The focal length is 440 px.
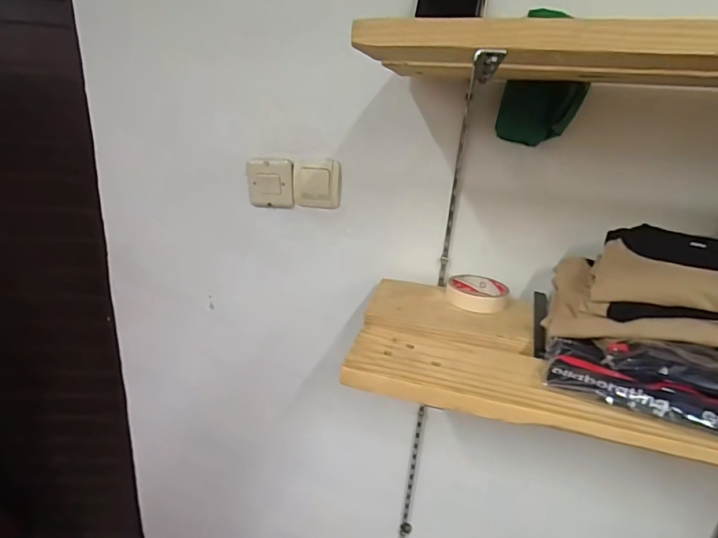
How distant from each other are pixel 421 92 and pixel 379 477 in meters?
0.856

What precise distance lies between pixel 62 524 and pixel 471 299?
173.0cm

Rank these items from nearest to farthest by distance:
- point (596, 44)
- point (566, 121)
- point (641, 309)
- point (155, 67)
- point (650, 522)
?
point (596, 44), point (641, 309), point (566, 121), point (650, 522), point (155, 67)

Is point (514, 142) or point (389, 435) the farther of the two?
point (389, 435)

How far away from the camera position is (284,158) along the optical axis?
0.732m

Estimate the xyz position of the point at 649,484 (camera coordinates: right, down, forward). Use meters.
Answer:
(0.512, 0.383, 0.827)

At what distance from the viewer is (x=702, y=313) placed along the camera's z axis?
481mm

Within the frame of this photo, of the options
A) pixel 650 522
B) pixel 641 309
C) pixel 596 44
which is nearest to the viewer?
pixel 596 44

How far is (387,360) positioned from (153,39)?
0.853 m

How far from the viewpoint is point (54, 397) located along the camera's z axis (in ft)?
4.921

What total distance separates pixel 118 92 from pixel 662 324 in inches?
38.48

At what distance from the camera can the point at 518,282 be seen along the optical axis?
28.35 inches

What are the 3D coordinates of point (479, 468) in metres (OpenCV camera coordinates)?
(0.248, 0.418, 0.947)

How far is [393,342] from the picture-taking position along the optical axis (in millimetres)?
525

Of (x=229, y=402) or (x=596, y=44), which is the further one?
(x=229, y=402)

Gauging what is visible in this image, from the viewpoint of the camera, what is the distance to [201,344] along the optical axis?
0.968 meters

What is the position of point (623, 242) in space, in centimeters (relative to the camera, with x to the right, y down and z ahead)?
(32.4, -3.3, 57.1)

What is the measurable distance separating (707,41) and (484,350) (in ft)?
1.182

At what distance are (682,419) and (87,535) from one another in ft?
6.492

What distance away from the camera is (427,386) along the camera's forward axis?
45.4 centimetres

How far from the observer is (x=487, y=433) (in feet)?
3.003

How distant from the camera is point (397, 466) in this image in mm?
1038

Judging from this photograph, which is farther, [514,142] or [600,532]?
[600,532]
